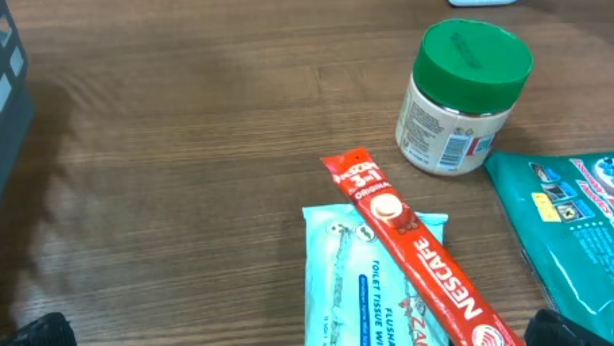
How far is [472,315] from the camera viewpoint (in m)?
0.206

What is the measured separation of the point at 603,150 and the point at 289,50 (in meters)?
0.266

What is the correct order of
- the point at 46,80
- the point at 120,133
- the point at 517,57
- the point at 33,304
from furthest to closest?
the point at 46,80 > the point at 120,133 > the point at 517,57 > the point at 33,304

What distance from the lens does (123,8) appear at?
0.431 meters

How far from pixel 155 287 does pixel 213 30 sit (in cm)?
25.9

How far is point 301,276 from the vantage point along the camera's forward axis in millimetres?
255

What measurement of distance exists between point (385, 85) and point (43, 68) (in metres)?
0.288

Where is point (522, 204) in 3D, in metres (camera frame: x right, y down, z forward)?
(0.136, 0.020, 0.276)

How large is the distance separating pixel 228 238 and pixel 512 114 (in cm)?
24.5

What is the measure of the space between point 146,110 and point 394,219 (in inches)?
8.34

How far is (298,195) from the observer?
29.2 centimetres

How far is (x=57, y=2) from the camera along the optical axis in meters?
0.435

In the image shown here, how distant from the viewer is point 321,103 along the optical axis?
352 mm

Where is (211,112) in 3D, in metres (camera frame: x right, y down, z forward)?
(-0.074, -0.046, 0.340)

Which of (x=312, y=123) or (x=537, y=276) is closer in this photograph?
(x=537, y=276)

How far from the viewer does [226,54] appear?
388mm

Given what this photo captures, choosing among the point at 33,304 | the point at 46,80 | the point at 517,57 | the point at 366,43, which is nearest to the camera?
the point at 33,304

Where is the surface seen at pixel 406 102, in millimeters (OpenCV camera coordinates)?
(66, -47, 292)

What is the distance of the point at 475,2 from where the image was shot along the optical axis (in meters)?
0.455

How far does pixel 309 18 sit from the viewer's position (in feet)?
1.421

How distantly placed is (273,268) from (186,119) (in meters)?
0.143

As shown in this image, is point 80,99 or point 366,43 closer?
point 80,99

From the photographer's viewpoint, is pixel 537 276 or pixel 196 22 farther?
pixel 196 22
